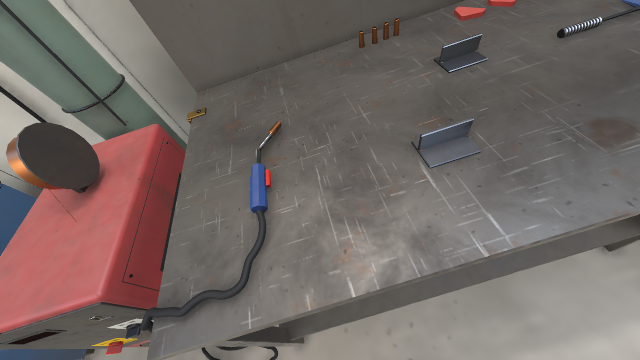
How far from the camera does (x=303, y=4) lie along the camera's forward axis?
826mm

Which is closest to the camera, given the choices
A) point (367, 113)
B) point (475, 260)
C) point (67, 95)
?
point (475, 260)

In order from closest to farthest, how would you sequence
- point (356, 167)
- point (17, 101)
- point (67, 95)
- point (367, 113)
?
point (356, 167), point (367, 113), point (67, 95), point (17, 101)

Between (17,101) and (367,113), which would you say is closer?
(367,113)

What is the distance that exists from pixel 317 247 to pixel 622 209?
1.750 feet

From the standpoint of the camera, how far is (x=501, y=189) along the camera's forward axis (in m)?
0.46

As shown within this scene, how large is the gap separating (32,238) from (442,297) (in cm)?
152.2

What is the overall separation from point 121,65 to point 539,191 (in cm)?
153.7

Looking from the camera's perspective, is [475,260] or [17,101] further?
[17,101]

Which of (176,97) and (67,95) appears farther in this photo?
(176,97)

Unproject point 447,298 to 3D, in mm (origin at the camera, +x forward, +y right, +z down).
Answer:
(1080, 597, 555)

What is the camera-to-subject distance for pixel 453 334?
1001 millimetres

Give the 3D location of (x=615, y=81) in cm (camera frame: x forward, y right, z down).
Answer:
(54.8, 70.3, -23.4)

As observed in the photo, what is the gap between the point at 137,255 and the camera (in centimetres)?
63.8

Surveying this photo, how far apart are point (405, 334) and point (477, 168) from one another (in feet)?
2.96

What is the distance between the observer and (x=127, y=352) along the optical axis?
49.13 inches

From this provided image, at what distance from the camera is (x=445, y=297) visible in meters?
1.08

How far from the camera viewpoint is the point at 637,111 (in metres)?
0.49

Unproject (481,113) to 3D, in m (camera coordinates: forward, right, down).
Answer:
(0.580, 0.406, -0.167)

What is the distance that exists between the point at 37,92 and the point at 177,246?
47.17 inches

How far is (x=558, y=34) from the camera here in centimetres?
67.7

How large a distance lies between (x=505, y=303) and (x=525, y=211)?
89.3 centimetres

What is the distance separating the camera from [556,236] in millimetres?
392
